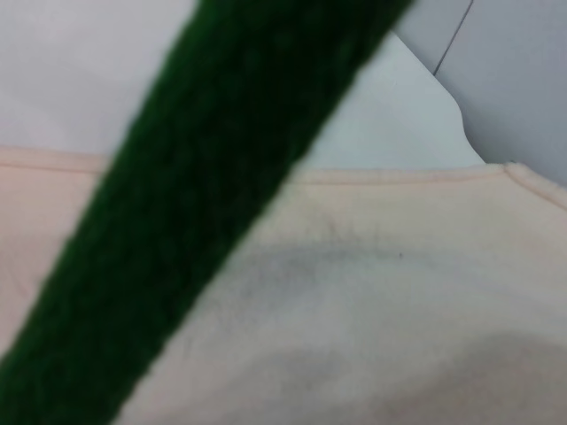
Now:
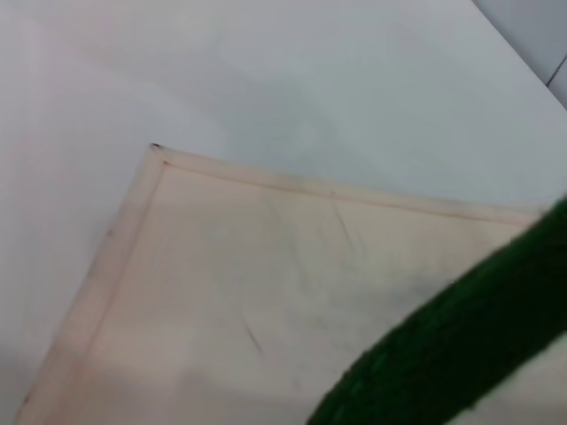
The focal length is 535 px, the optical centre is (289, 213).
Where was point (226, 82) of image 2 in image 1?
[105, 68]
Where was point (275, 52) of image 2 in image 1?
[161, 39]
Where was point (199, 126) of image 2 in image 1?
[73, 111]
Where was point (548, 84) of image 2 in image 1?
[435, 73]
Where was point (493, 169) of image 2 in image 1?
[384, 152]
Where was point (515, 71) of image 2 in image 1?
[404, 61]
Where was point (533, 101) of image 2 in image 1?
[422, 88]
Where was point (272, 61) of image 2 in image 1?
[157, 47]
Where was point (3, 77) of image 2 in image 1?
out of view
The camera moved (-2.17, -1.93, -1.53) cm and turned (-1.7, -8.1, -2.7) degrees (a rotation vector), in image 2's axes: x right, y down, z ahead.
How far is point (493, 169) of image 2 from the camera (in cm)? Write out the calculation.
Same point in image 1: (384, 152)
Lens distortion: small
Corrected for the turn = (384, 152) rotated by (1.7, 8.1, 2.7) degrees = (468, 140)
Shift in y = 140 - 169 = -29 px
Pixels from centre = 140 - 213 = -73 px
Depth = (focal length * move down - pixels from centre * move ahead) / shift = (535 * (-1.93) - (-73) * (-1.53)) / (-29) = (-1032.55 - 111.69) / (-29) = -1144.24 / (-29) = 39.5 cm
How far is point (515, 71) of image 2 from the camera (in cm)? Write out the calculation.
Same point in image 1: (404, 61)
Lens distortion: small
Corrected for the turn = (404, 61) rotated by (1.7, 8.1, 2.7) degrees = (496, 44)
Shift in y = 44 - 71 = -27 px
Pixels from centre = 44 - 213 = -169 px
Depth = (focal length * move down - pixels from centre * move ahead) / shift = (535 * (-1.93) - (-169) * (-1.53)) / (-27) = (-1032.55 - 258.57) / (-27) = -1291.12 / (-27) = 47.8 cm
